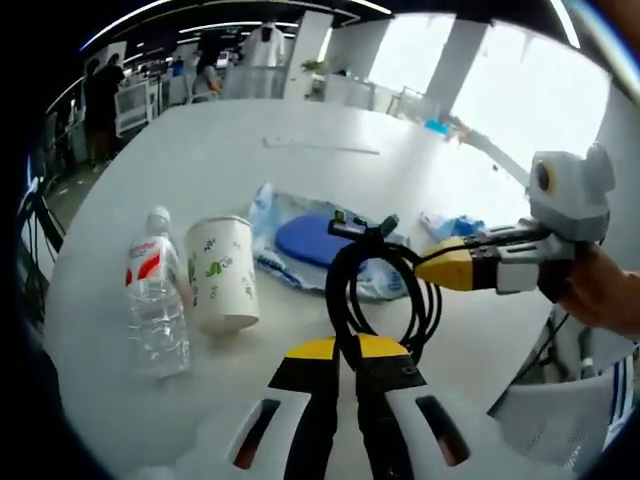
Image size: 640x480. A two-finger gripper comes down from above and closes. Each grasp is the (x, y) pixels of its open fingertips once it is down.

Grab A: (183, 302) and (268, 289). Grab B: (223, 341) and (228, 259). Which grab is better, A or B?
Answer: A

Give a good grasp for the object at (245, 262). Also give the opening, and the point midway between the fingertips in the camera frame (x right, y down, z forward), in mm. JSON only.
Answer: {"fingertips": [[179, 283], [266, 271]], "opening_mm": 81, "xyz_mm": [-99, 26, 156]}

